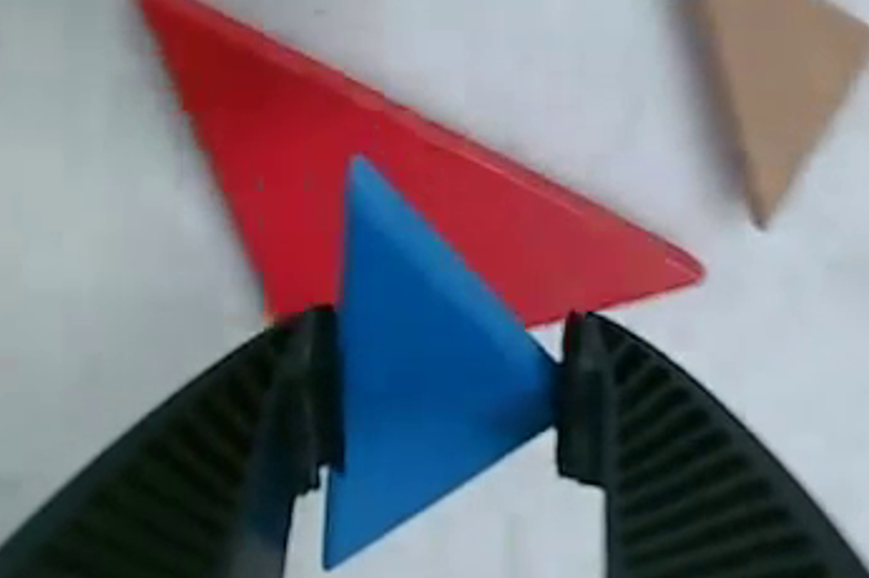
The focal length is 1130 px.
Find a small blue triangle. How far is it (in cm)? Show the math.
Position in the image: (403, 390)
Edges: (339, 364), (554, 377)
Span in the image = sqrt((554 - 339)^2 + (377 - 364)^2) = 215 px
Physical span ≈ 2.4 cm
Distance from the camera = focal length * physical span / span in the image = 1130 * 2.4 / 215 = 12.6 cm
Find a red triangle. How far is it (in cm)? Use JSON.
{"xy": [277, 154], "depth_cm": 16.8}
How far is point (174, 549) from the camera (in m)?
0.091
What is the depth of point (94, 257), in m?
0.185
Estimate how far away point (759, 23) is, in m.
0.156
